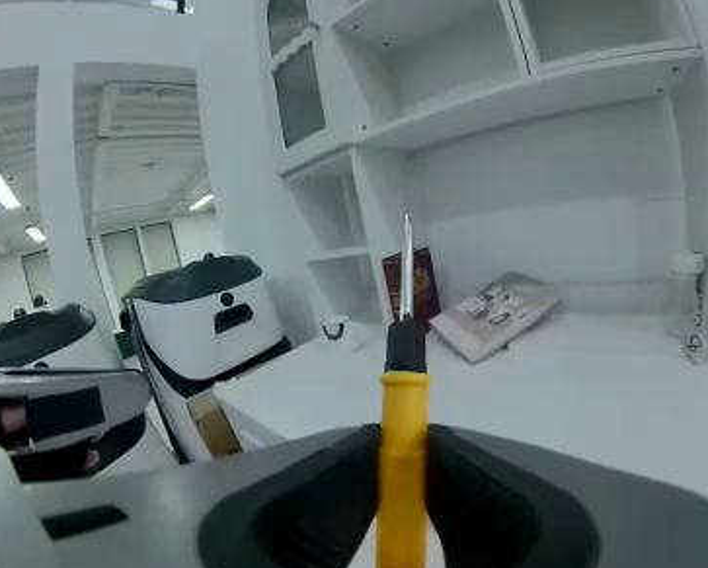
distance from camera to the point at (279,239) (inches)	55.9
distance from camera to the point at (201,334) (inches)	41.3
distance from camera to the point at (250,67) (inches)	49.0
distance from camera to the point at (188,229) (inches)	232.3
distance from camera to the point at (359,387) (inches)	23.5
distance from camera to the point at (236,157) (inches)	59.4
